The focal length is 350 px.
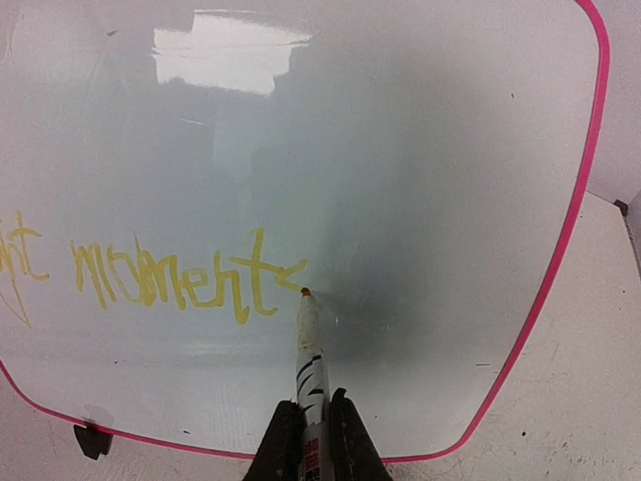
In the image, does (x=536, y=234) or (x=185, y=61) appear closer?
(x=185, y=61)

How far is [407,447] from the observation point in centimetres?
20.7

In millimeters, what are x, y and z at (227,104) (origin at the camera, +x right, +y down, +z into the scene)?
(-30, -48, 113)

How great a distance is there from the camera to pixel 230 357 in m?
0.165

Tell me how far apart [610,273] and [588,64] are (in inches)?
15.40

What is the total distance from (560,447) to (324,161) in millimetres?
324

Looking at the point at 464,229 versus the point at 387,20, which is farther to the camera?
the point at 464,229

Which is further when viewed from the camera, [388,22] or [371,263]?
[371,263]

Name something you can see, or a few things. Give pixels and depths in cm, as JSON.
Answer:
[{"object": "marker", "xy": [309, 360], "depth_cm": 10.8}]

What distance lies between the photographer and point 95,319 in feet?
0.514

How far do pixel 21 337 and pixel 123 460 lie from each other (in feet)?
0.410

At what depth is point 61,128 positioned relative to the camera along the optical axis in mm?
113

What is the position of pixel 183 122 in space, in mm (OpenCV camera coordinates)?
(-47, -44, 115)

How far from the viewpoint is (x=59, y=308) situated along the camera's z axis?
0.506 feet

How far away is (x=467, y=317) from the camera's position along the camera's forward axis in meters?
0.156

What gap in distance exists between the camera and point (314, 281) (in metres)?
0.145

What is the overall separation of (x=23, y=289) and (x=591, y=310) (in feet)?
1.710

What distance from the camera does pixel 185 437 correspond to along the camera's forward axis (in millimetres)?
201
